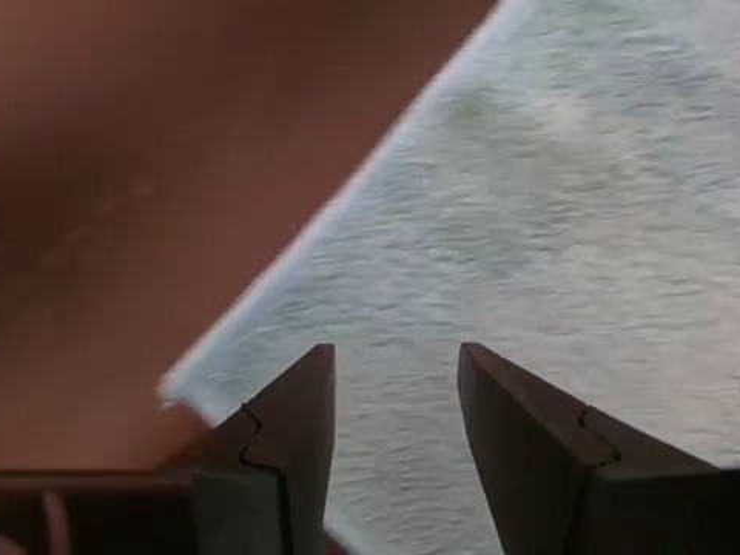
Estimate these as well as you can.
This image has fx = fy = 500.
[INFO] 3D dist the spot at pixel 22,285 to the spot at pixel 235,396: 6.5 cm
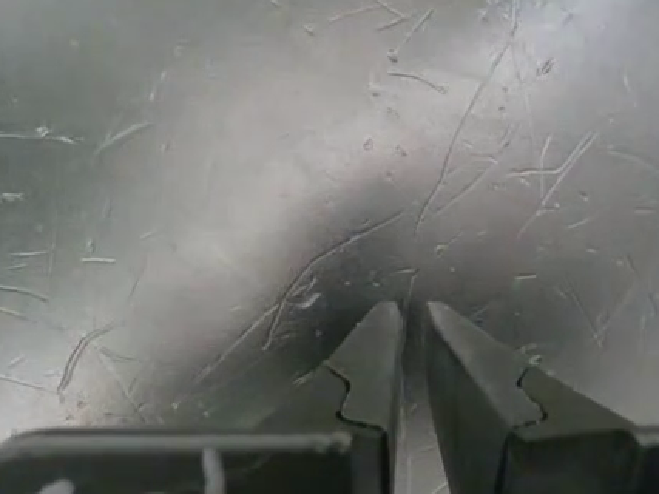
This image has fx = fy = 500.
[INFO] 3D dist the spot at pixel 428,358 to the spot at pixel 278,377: 4.6 cm
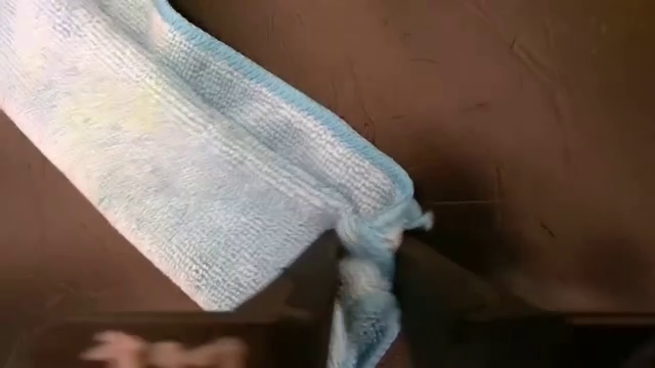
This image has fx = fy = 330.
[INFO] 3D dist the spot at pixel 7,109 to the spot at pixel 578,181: 18.4 cm
